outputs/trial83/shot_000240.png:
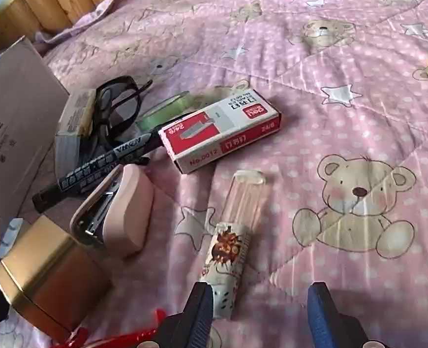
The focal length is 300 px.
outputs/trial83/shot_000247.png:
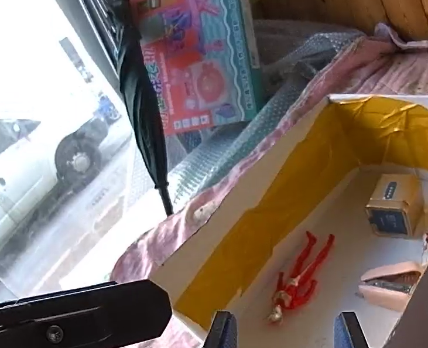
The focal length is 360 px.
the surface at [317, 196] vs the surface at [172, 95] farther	surface at [172, 95]
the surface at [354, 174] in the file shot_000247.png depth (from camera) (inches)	18
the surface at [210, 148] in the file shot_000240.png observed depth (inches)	7
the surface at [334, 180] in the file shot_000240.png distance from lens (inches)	6
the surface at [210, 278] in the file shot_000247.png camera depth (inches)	14
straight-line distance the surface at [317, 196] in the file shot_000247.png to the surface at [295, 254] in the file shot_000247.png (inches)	3
